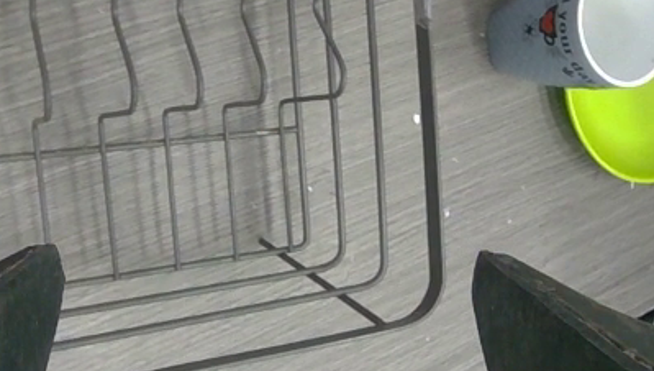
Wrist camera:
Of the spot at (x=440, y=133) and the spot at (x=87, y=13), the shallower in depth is the spot at (x=87, y=13).
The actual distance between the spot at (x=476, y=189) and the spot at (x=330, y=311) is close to 12 cm.
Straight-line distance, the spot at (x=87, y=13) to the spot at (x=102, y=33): 1 cm.
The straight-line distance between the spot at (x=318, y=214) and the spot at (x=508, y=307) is 28 cm.
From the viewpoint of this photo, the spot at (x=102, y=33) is 34 cm away.
